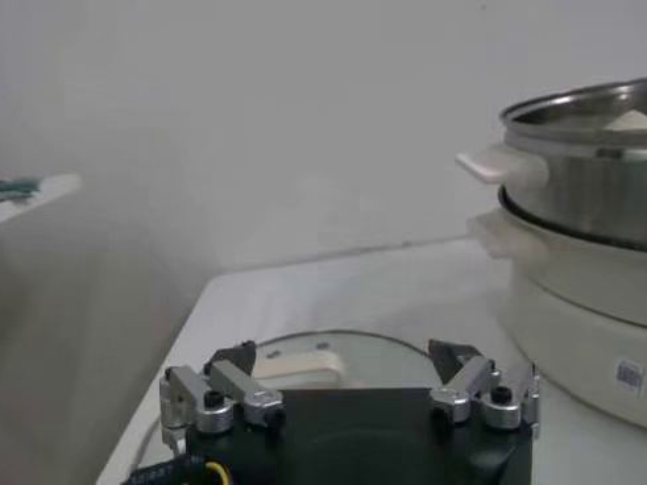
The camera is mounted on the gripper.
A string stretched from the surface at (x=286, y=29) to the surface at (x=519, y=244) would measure 43.8 centimeters.
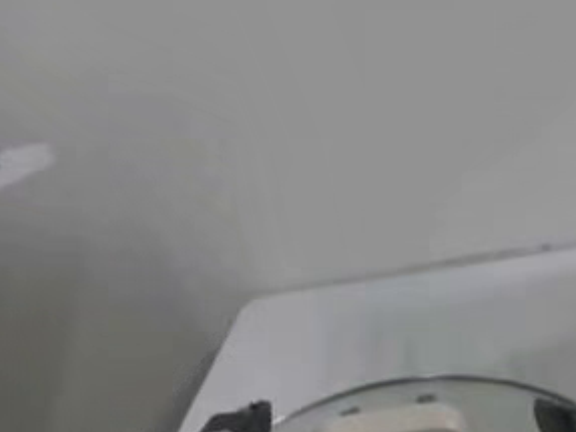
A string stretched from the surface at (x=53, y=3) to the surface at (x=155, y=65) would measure 11.2 centimeters.
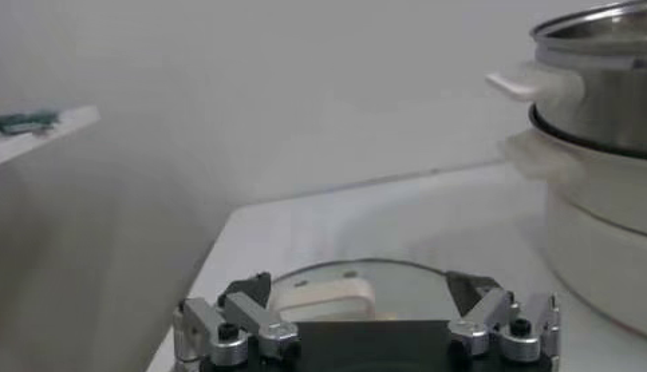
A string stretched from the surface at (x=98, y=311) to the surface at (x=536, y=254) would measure 78.6 centimeters.
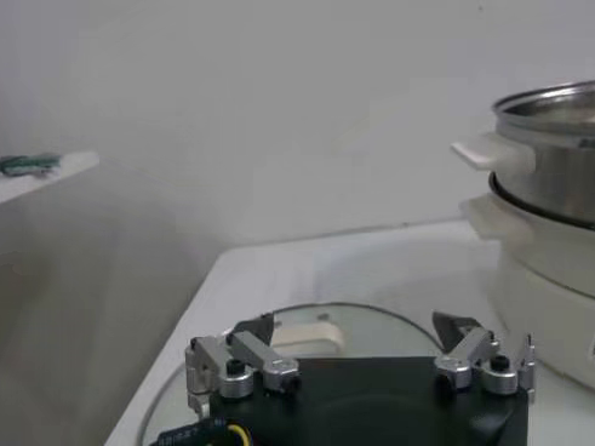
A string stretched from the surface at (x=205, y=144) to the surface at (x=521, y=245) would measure 51.6 centimeters.
